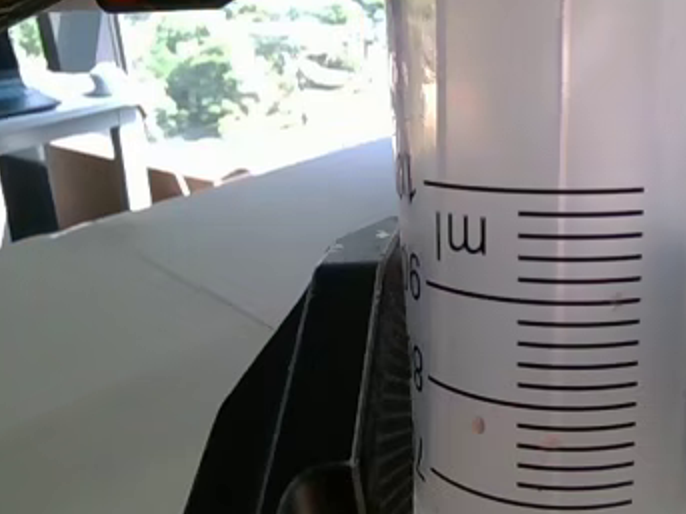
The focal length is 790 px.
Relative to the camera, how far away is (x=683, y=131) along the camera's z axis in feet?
0.23

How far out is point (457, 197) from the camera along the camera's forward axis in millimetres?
78

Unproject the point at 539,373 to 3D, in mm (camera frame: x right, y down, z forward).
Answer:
(19, 11, 77)

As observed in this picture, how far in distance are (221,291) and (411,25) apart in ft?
1.54

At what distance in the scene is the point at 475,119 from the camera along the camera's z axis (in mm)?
75

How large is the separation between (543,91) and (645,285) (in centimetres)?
2.1

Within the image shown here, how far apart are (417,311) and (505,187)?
18 millimetres

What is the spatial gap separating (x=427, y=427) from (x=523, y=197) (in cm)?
2.9

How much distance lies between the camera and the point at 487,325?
78 millimetres

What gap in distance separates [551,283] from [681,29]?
2.7cm

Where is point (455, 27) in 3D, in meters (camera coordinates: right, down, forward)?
(0.011, -0.022, 0.074)

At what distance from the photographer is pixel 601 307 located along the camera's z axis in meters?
0.07

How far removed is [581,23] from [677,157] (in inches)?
0.62

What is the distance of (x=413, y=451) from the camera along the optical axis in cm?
9.0

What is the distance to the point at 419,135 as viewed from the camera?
8.1 cm

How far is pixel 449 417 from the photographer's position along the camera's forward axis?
8.4cm

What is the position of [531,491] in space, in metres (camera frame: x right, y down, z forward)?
(0.019, 0.024, 0.081)

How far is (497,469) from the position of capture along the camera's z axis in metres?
0.08
